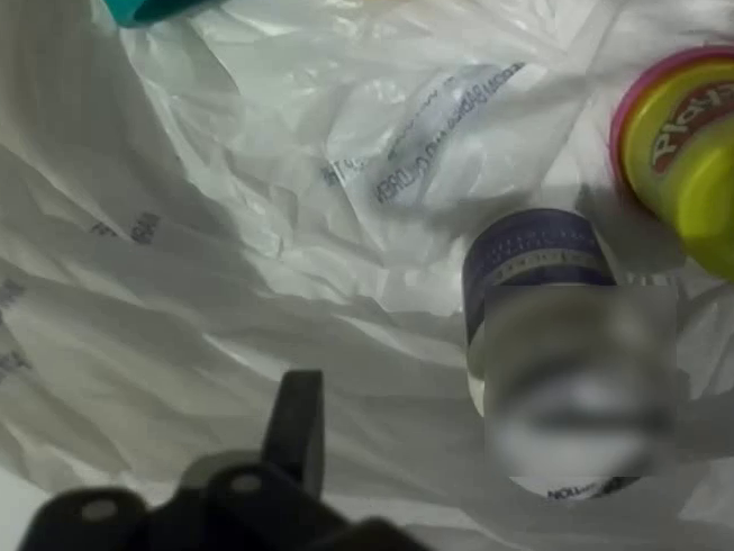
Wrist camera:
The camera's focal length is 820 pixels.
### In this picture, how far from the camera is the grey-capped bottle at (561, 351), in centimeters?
Around 17 centimeters.

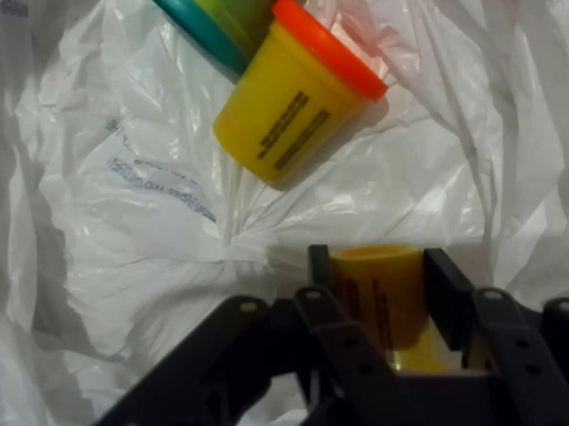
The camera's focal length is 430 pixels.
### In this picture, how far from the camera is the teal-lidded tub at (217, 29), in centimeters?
Around 15 centimeters.

